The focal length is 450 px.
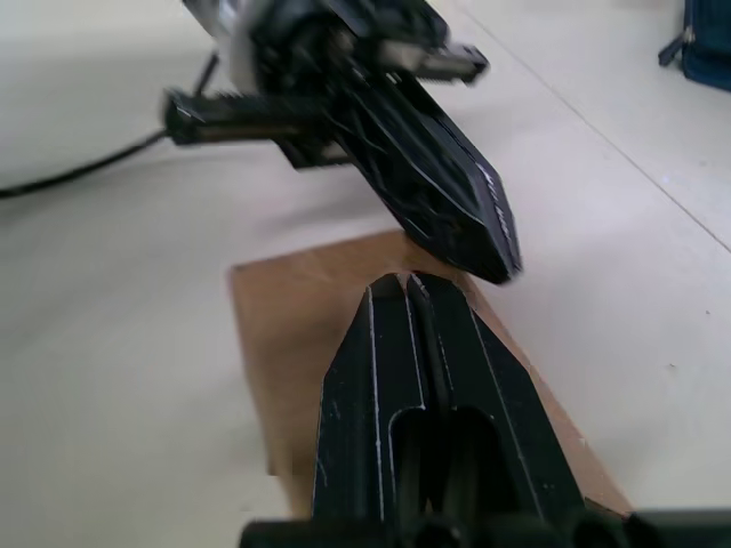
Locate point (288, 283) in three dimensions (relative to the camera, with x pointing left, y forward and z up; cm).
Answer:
(2.0, 11.4, -0.3)

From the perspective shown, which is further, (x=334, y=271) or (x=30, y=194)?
(x=30, y=194)

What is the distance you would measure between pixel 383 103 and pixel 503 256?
0.187ft

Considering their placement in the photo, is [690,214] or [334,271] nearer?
[334,271]

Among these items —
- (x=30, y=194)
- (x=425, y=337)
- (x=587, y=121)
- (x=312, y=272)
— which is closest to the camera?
(x=425, y=337)

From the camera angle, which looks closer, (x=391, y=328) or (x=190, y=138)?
(x=391, y=328)

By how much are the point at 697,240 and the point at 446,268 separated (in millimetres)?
198

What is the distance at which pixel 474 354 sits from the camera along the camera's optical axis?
6.9 cm

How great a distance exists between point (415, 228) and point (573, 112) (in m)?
0.246

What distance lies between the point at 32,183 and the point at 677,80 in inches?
17.71

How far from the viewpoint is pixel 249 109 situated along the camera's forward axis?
122 mm

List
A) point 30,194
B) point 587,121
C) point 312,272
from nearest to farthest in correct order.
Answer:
1. point 312,272
2. point 30,194
3. point 587,121

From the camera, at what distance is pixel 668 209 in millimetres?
258

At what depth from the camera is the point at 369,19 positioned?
127mm

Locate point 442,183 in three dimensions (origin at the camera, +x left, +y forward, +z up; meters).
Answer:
(-0.020, 0.117, 0.023)

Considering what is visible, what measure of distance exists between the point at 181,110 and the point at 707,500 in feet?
0.675

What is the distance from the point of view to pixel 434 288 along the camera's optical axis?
0.296 ft

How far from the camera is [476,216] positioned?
4.45 inches

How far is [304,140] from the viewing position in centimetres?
14.0

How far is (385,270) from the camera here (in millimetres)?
122

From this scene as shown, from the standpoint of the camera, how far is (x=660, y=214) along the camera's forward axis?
10.03 inches

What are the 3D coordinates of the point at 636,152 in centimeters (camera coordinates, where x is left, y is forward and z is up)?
(-17.7, 29.0, 7.8)

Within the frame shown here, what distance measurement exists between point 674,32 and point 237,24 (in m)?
0.442
